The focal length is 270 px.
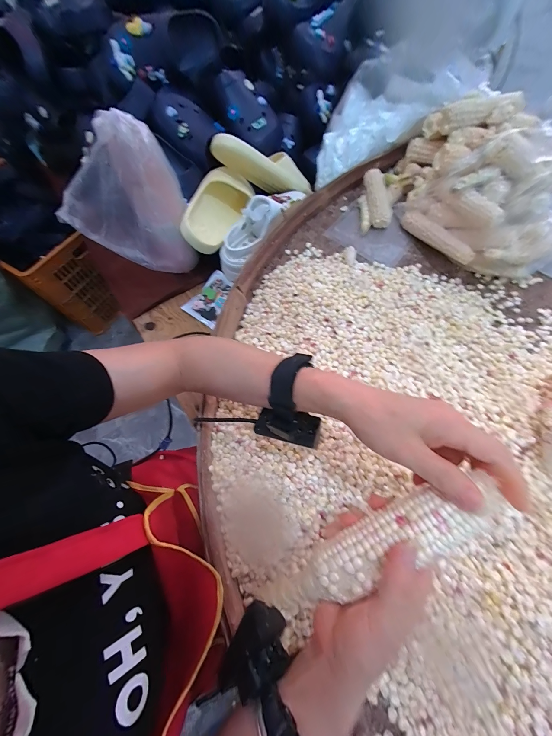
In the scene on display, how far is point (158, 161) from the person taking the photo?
42.3cm

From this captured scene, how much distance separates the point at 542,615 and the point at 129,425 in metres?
1.188

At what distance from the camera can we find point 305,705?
0.192 m

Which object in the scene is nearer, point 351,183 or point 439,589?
point 439,589

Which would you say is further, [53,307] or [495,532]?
[53,307]

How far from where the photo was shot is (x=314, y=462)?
37.3 cm

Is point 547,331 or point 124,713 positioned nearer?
point 124,713

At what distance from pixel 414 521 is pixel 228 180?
2.095 feet

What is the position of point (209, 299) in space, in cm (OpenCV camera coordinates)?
(-13.3, -13.8, 54.3)

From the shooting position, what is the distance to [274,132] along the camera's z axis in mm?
623

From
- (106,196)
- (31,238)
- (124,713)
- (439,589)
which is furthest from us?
(31,238)

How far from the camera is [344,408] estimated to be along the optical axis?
8.63 inches

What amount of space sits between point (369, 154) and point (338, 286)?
0.319 m

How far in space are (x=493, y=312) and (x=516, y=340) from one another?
65 millimetres

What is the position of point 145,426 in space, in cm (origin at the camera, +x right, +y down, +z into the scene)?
(-53.0, 23.8, 109.7)

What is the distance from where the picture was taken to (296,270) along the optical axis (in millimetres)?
517

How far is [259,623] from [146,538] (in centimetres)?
12.0

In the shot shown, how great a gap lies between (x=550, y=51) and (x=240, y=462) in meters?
2.277

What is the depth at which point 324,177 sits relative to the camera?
622 mm

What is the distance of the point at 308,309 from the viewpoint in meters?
0.485

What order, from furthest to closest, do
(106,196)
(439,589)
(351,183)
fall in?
(351,183) > (106,196) > (439,589)

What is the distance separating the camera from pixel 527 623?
27.6 cm

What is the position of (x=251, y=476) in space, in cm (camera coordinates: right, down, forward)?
(-3.4, 15.0, 37.3)
